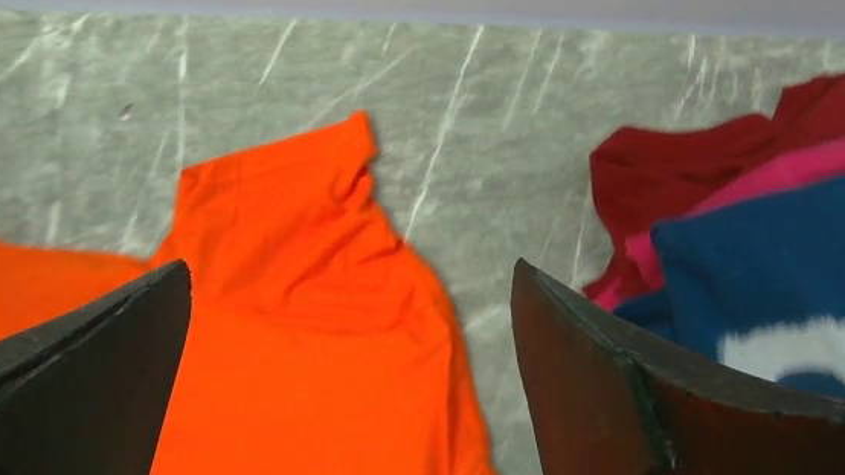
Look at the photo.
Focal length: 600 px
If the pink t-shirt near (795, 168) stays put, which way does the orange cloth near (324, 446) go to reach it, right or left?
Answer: right
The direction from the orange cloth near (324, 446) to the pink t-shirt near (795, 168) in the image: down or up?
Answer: up
